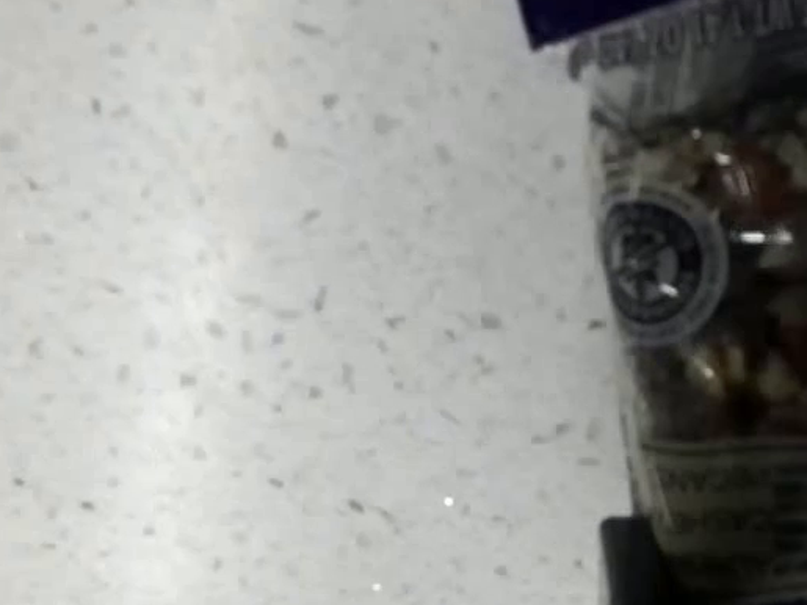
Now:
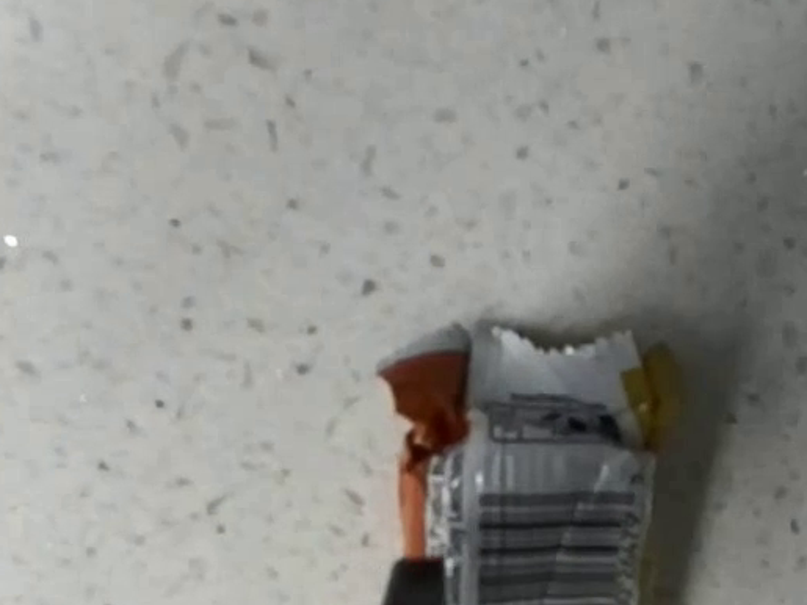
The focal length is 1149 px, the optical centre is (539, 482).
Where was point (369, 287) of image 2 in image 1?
out of view
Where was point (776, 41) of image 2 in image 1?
out of view
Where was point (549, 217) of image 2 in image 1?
out of view
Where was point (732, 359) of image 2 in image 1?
out of view
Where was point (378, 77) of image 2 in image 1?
out of view
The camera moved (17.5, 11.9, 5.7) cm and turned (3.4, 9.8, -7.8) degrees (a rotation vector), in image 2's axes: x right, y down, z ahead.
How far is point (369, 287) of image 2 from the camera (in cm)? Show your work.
In image 1: out of view, so can't triangulate
Estimated depth ~ 17.9 cm
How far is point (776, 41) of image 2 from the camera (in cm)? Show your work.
In image 1: out of view, so can't triangulate
Estimated depth ~ 16.8 cm
